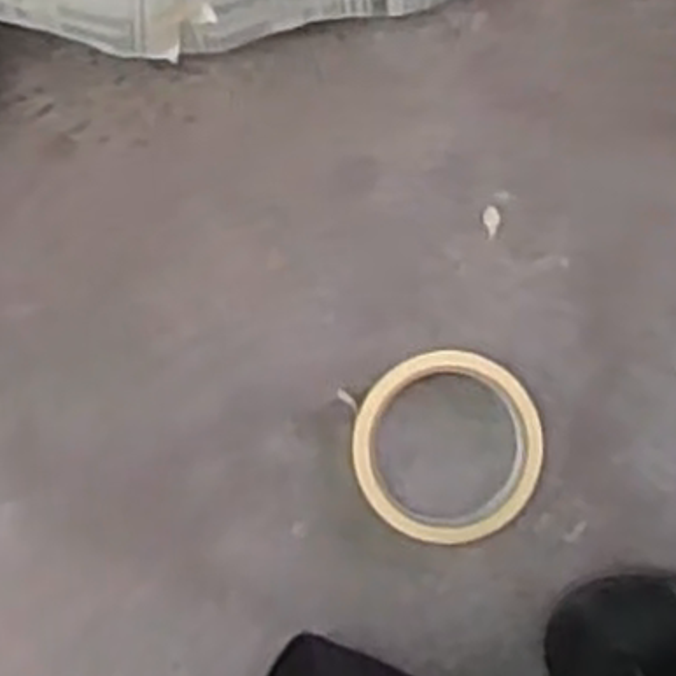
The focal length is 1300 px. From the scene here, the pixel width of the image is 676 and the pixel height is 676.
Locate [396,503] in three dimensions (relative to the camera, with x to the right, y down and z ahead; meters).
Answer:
(0.030, 0.085, 0.664)

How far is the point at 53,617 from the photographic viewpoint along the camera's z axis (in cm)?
66.8

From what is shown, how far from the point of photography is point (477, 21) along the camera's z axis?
68.6 cm

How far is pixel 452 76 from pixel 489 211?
7.4 centimetres

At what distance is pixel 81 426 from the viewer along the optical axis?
669mm

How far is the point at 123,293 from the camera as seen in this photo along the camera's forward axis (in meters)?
0.671

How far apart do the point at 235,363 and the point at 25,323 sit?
0.351 ft

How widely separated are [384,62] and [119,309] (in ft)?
0.613

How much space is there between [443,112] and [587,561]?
0.811ft

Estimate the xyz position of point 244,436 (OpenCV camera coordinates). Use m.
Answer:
(-0.048, 0.051, 0.671)

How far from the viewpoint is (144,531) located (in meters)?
0.672

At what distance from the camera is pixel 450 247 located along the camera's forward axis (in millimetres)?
680

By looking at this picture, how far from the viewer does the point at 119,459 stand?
671mm

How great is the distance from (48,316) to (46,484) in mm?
85

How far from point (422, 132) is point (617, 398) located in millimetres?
174

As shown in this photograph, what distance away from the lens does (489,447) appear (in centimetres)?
67.7

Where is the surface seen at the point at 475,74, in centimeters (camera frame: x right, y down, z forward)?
(7.3, -14.0, 68.6)

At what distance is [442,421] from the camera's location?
0.673 m
